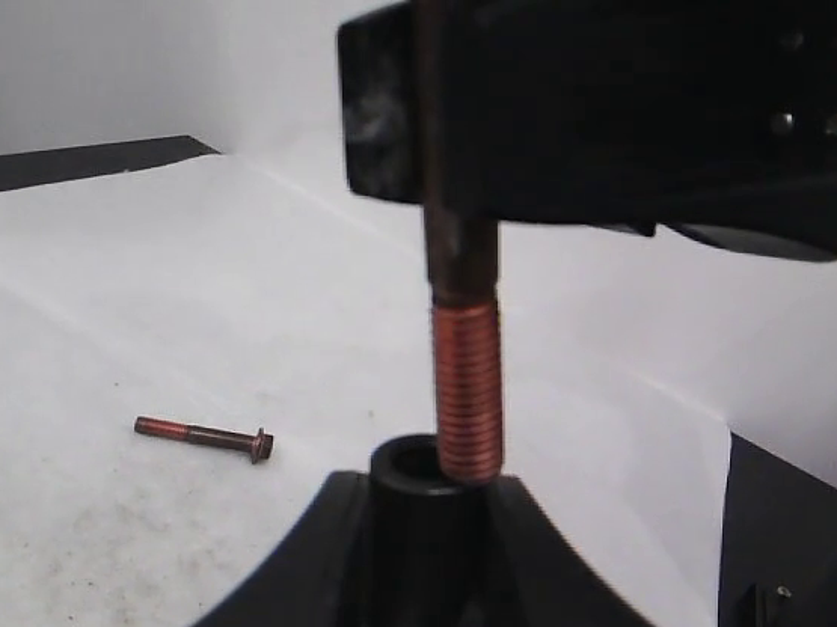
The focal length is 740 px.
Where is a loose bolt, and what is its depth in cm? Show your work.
Pixel: (208, 437)
Edges: (138, 433), (271, 447)
Size in pixels = sqrt((271 - 138)^2 + (447 - 433)^2) = 134 px
Actual size ≈ 7.1 cm
Depth = focal length * actual size / size in pixels = 740 * 7.1 / 134 = 39.2 cm
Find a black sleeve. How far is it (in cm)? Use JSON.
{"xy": [424, 565], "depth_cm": 10.6}
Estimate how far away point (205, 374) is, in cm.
47.4
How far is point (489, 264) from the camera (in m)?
0.090
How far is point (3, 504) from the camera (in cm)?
33.6
